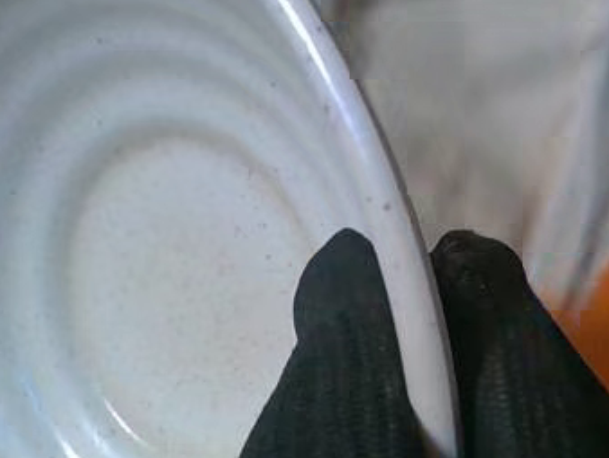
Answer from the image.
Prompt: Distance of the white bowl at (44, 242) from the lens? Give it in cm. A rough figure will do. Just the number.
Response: 16

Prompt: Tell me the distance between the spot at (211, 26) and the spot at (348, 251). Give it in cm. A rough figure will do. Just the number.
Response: 5

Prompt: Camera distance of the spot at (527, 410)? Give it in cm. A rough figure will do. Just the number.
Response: 6

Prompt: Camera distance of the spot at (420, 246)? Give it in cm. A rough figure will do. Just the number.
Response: 7

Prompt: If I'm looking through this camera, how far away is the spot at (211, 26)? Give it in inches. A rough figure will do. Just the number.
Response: 4

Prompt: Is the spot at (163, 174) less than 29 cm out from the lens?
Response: yes

